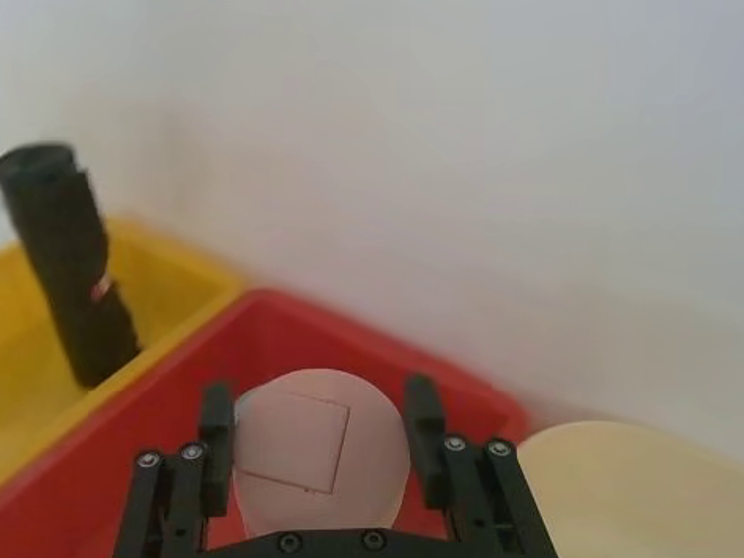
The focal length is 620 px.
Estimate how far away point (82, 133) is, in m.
0.439
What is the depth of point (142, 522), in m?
0.129
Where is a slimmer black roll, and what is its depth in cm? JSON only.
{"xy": [43, 185], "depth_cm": 28.1}
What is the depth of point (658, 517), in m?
0.245
